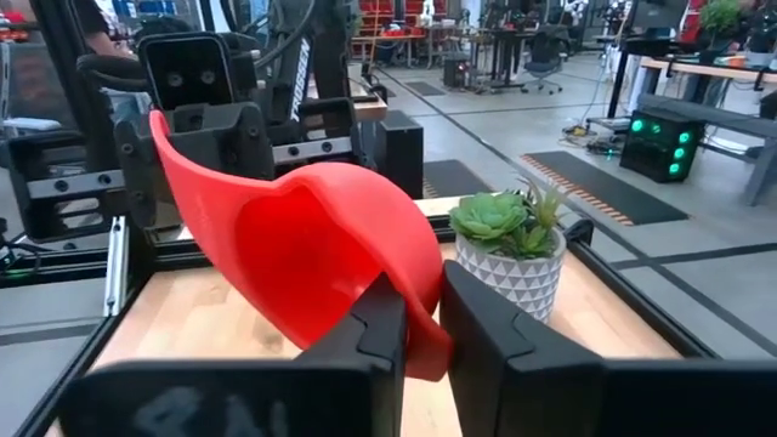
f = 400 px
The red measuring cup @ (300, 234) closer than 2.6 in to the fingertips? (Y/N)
Y
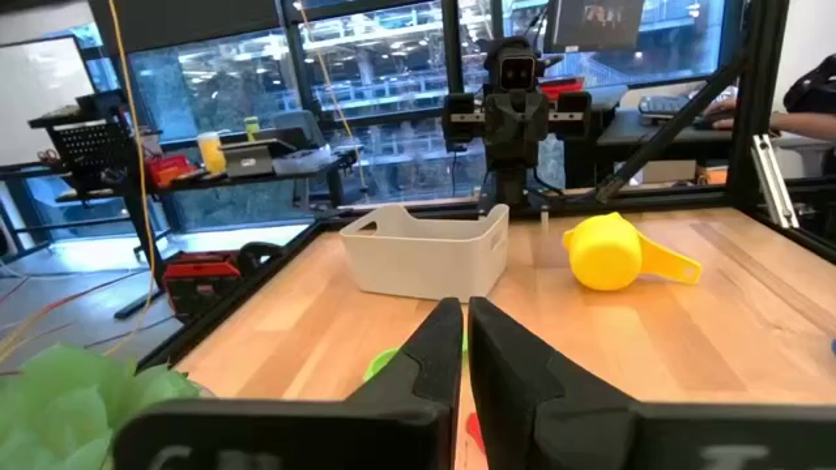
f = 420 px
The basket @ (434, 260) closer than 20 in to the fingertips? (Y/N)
Y
